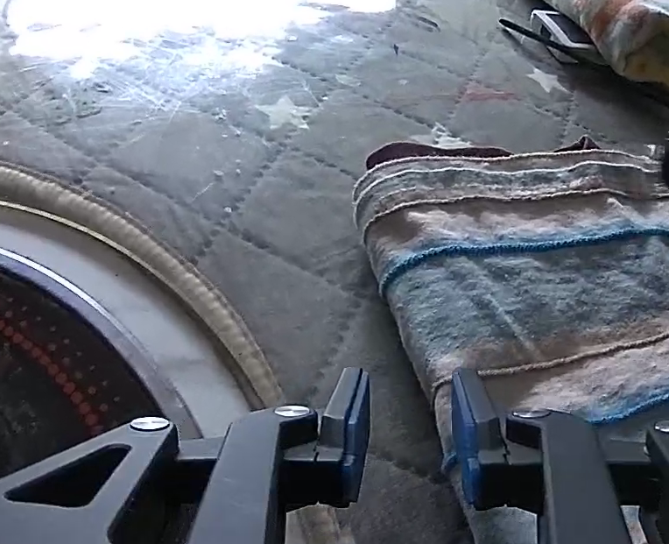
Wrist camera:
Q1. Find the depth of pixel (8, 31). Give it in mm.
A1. 287 millimeters.

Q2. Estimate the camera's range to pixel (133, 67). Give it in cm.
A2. 28.3 centimeters.

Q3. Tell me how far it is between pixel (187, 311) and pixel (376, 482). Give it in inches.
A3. 3.2 inches.

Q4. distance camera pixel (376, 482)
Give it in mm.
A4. 181 millimeters.

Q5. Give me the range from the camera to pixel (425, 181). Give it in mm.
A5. 218 millimeters.

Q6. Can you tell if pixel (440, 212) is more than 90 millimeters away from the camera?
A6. Yes.

